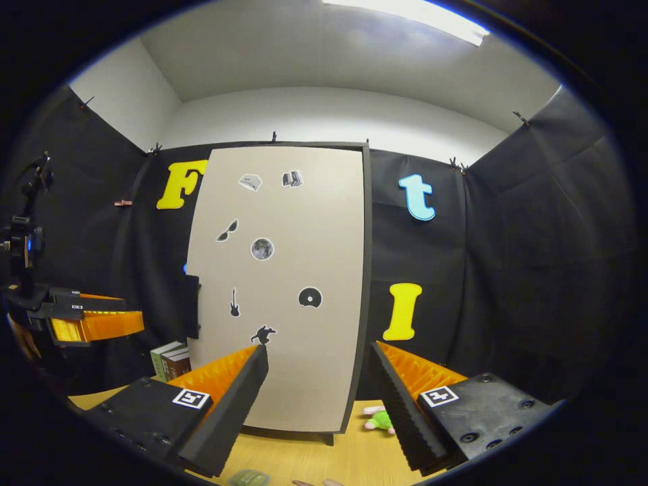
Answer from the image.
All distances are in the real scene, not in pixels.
### Based on this photo, what's the distance between the spot at pixel (316, 319) and the spot at pixel (426, 253)? Roughly is fine.
About 73 cm apart.

### Locate the cabinet door with one point. (Use "NOT_FOUND" if it's out of view.)
(279, 283)

### What's the distance to the spot at pixel (270, 400) from the camera position? Roughly is fine.
About 30 cm.

